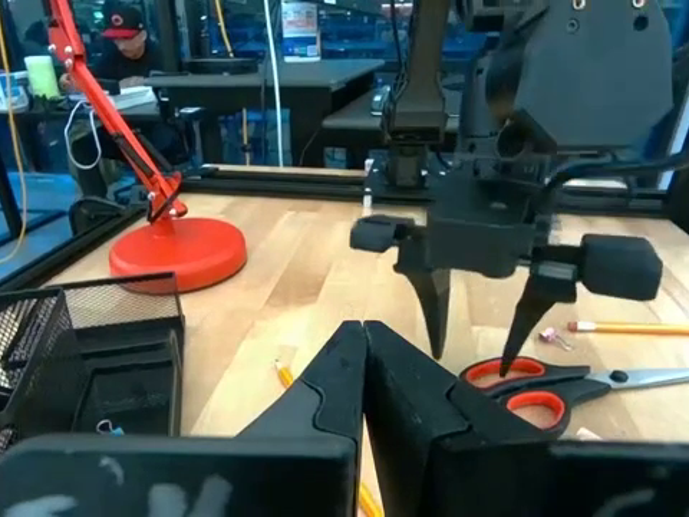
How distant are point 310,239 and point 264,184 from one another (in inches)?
8.10

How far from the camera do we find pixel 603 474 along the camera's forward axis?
0.117 feet

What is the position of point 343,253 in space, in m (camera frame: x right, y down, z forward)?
(-0.002, -0.006, 0.548)

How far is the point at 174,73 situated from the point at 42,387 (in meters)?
1.047

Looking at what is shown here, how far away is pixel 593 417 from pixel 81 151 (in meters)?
2.326

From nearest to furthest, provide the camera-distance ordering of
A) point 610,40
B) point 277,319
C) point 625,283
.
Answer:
point 610,40
point 625,283
point 277,319

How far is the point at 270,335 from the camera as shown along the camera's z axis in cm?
39.5

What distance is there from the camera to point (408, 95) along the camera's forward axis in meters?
0.601

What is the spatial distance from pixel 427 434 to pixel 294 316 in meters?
0.367

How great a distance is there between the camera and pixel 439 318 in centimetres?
33.1

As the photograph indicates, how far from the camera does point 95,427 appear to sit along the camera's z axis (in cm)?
27.2

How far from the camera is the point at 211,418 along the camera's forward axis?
305 millimetres

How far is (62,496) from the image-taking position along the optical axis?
3.5 cm

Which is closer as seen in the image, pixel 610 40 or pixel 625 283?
pixel 610 40

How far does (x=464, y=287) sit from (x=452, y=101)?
273 mm

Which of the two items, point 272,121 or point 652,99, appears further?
point 272,121

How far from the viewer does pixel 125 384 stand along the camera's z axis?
0.293m

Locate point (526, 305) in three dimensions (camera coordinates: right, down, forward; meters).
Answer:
(0.113, 0.029, 0.299)

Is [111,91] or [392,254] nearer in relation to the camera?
[392,254]

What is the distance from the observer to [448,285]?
0.329 meters

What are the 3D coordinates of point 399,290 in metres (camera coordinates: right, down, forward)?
(0.054, 0.032, 0.469)

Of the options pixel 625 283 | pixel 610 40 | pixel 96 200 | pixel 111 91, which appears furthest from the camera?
pixel 111 91

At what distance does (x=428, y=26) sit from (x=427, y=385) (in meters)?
0.563
